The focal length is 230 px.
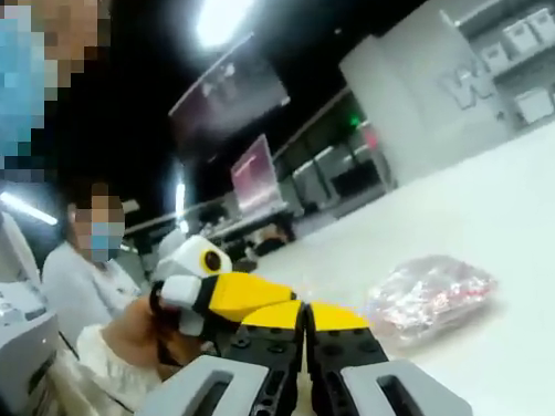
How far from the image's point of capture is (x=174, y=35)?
1.688 m

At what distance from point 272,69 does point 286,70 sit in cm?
261.0

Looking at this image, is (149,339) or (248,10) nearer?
(149,339)

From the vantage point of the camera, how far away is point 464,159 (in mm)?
2041

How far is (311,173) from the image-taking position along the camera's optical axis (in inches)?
176.99

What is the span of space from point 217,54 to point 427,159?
275.0cm

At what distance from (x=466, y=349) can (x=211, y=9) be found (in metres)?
2.135

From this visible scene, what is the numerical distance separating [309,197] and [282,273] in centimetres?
436.9

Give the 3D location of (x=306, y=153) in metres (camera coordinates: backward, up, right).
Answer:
(-4.464, 1.063, 0.565)

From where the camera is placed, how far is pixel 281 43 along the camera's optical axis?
2311mm

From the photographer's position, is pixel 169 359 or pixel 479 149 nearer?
pixel 169 359

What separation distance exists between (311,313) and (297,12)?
9.056ft

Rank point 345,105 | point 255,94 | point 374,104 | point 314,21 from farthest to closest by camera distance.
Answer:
point 345,105, point 374,104, point 314,21, point 255,94

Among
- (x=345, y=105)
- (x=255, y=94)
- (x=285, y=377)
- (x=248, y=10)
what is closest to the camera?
(x=285, y=377)

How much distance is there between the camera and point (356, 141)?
351.0 cm

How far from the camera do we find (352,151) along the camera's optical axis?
3.640 m

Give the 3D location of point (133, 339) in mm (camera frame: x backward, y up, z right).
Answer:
(-149, -112, -125)

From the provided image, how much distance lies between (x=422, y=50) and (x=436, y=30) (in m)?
0.354

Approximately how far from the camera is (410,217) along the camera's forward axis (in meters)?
0.396

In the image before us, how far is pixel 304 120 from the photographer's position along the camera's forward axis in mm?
4287

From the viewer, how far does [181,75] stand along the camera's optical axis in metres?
2.279

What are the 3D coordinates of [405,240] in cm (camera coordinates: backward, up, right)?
(-28.7, -4.7, 17.4)
